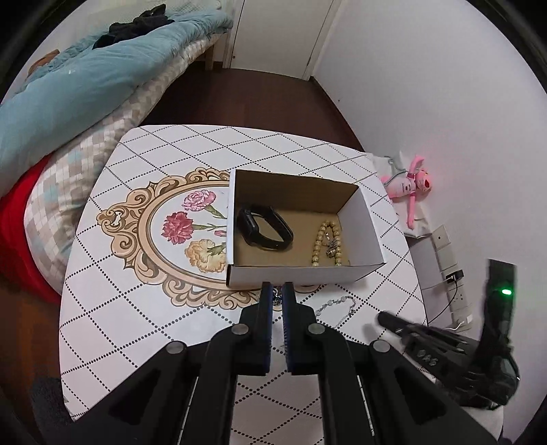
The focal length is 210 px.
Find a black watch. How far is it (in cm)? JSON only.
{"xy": [248, 226], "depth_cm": 24.0}
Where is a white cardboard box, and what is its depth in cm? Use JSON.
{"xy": [304, 201], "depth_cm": 28.9}
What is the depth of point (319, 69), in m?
1.587
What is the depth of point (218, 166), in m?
0.315
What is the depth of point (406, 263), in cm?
31.3
